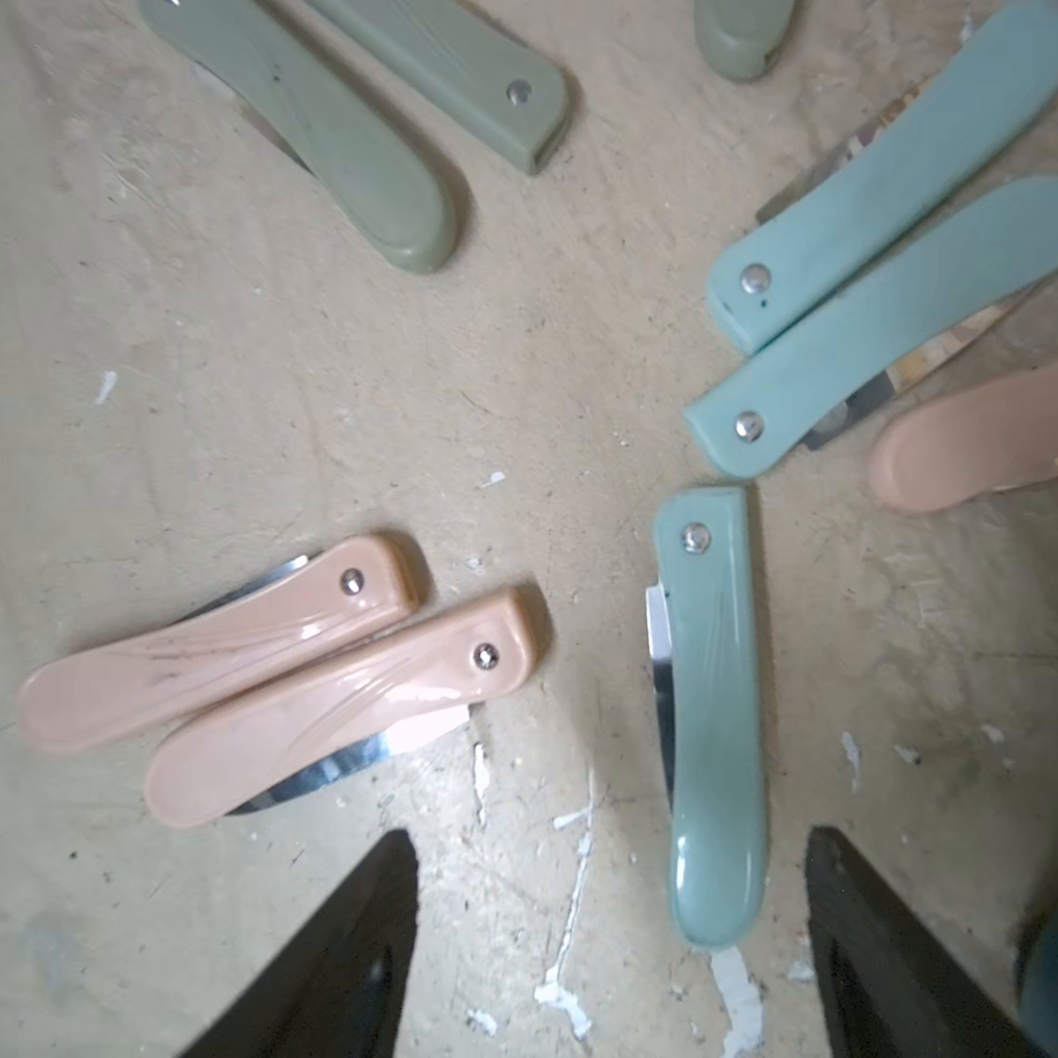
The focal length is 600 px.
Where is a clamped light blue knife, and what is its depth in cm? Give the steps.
Location: (702, 626)
Endpoints: (658, 722), (759, 714)
Size in pixels = √((759 - 658)² + (722 - 714)²) = 101 px
Physical size ≈ 2.3 cm
Distance from the camera = focal length × physical size / size in pixels = 600 × 2.3 / 101 = 13.7 cm
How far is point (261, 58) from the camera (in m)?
0.141
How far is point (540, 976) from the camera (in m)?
0.144
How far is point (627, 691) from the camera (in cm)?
14.4
